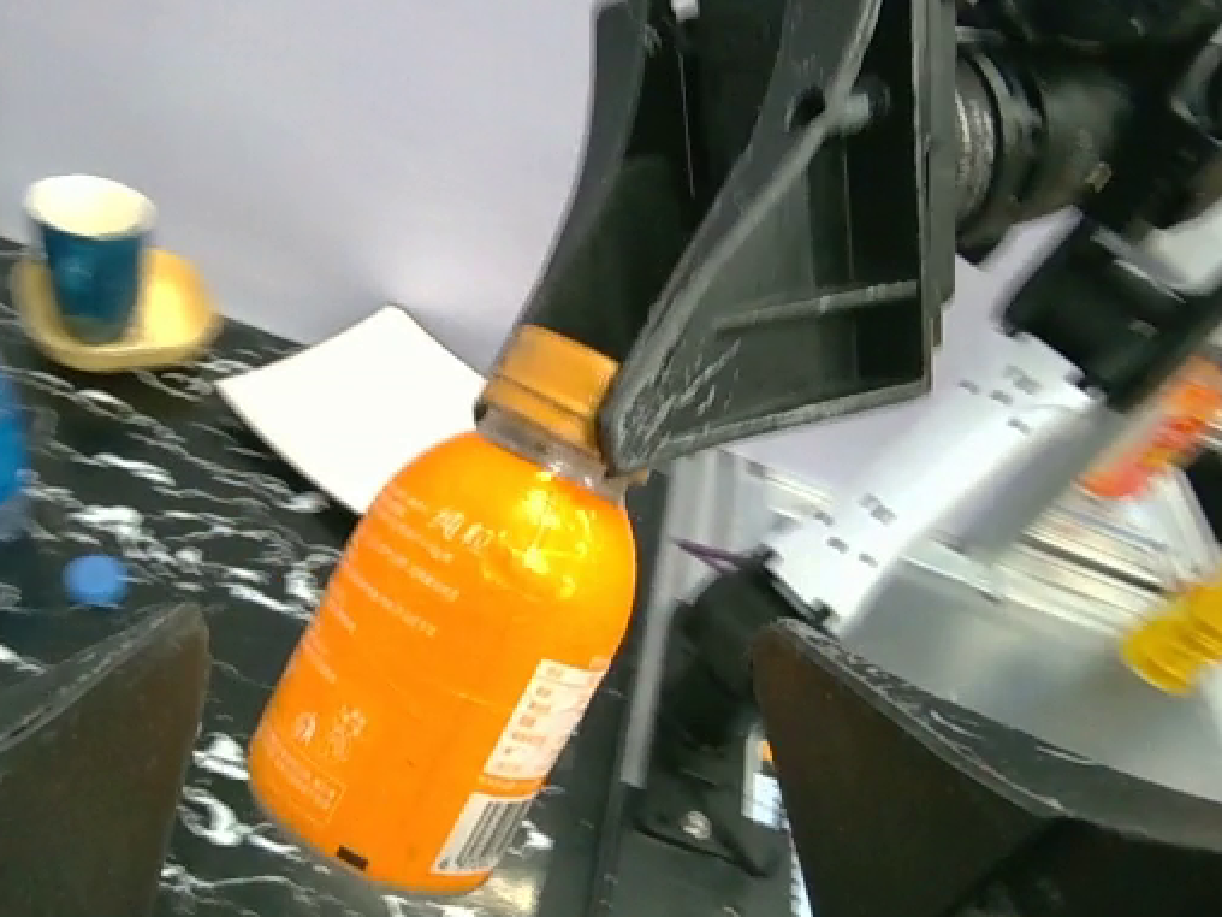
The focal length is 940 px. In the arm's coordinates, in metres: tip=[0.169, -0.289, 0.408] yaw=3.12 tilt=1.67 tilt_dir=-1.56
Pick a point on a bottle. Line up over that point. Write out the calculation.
Bottle: pixel (453, 655)
Spot straight below the gripper: (426, 789)
Offset right in the picture ≈ 0.000 m
Offset up in the picture ≈ 0.017 m
Picture right, in the arm's axes = (cos(yaw), sin(yaw)) = (cos(3.12), sin(3.12)) = (-1.000, 0.022)
Picture up, in the arm's axes = (-sin(yaw), cos(yaw)) = (-0.022, -1.000)
Move = offset right × picture right + offset up × picture up = 0.000 × (-1.000, 0.022) + 0.017 × (-0.022, -1.000) = (0.000, -0.017) m
Target = tip + move = (0.169, -0.289) + (0.000, -0.017) = (0.169, -0.306) m
Length of the move = √(0.000² + (-0.017)²) = 0.017 m
Lined up already (within 0.02 m)? 0.017 < 0.02, so yes
